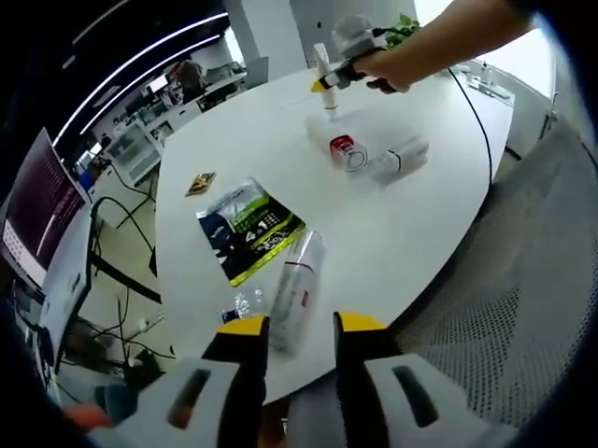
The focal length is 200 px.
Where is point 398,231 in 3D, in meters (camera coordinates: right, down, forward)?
(0.112, 0.009, 0.212)

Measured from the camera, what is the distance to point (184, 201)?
35.5 cm

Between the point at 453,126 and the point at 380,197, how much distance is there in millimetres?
332

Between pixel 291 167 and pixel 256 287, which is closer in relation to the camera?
pixel 256 287

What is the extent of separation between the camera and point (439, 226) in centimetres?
20.1

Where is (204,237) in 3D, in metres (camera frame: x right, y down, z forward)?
(-0.152, 0.021, 0.278)

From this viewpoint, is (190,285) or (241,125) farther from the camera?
(241,125)

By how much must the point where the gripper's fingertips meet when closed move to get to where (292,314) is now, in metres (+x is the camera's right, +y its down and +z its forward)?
(-0.006, 0.030, 0.039)

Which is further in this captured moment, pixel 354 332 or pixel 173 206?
pixel 173 206

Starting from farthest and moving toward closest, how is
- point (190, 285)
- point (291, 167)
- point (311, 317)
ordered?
1. point (291, 167)
2. point (190, 285)
3. point (311, 317)

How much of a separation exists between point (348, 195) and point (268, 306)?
174mm

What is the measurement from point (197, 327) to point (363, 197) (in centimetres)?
27.3

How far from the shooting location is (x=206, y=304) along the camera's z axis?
210 mm

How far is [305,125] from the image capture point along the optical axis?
0.411 metres

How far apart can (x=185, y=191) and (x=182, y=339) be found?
30.9cm

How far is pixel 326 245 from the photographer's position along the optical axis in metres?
0.225

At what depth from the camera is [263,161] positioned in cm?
35.8

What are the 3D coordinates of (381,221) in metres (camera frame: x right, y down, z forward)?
(0.096, -0.003, 0.225)

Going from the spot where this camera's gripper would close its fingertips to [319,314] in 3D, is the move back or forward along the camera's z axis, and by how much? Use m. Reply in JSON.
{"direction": "forward", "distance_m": 0.056}

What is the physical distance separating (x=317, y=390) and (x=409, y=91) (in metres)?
0.779

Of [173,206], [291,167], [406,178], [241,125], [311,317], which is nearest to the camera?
[311,317]

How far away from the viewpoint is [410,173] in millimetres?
261

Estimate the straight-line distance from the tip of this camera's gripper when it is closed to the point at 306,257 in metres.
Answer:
0.072

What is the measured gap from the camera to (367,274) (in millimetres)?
192

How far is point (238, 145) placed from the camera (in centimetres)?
43.7

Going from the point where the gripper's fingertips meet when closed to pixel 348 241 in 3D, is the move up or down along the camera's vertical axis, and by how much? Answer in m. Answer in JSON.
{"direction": "up", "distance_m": 0.031}

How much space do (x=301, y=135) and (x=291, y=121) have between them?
9.5 centimetres
